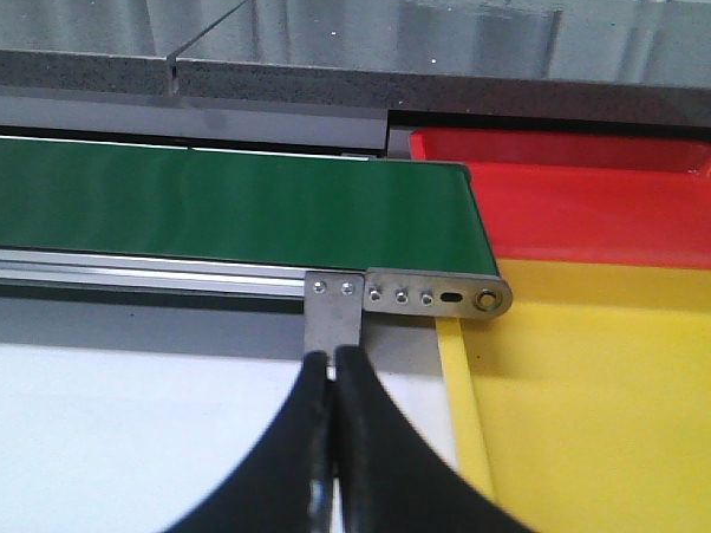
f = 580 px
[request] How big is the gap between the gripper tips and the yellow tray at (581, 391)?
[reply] 10.6 in
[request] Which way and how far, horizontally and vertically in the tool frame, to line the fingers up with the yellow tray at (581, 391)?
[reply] right 5.6 in, down 5.2 in
